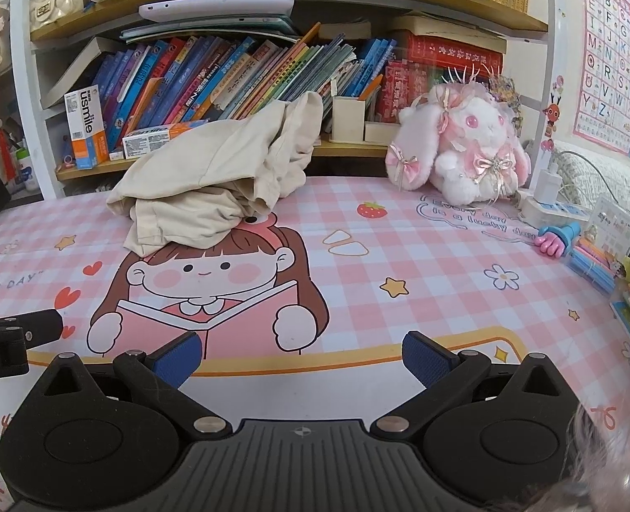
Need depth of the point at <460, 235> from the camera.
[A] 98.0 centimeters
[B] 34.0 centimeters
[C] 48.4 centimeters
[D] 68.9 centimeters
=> B
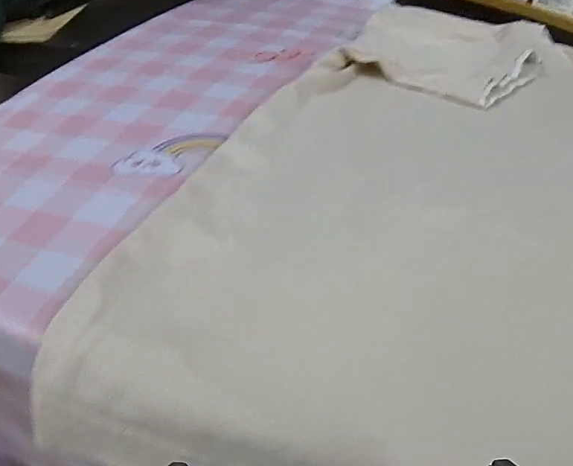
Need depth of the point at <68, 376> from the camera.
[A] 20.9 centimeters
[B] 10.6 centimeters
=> A
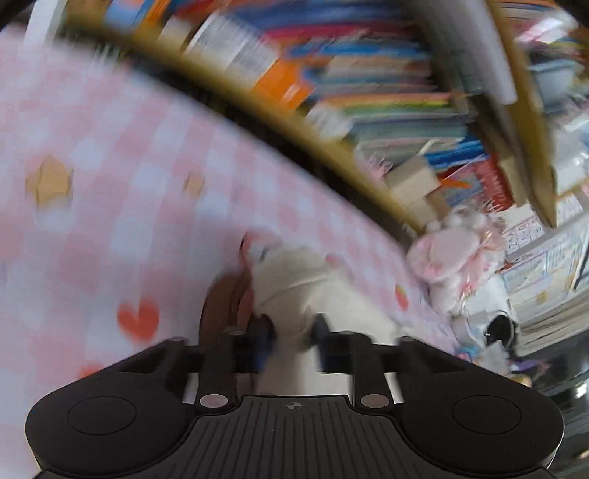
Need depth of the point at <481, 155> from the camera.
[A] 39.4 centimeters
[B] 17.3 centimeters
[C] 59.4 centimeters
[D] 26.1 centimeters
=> A
